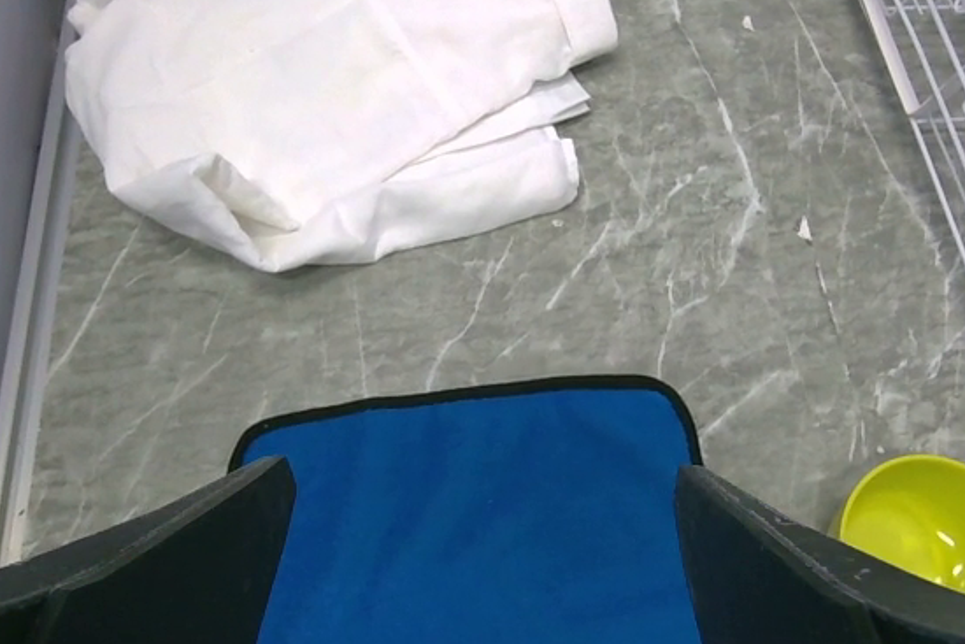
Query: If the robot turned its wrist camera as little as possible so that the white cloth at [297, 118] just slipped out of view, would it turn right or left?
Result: right
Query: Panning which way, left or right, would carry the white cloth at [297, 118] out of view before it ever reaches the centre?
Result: right
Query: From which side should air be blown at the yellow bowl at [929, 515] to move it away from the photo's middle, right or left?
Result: left
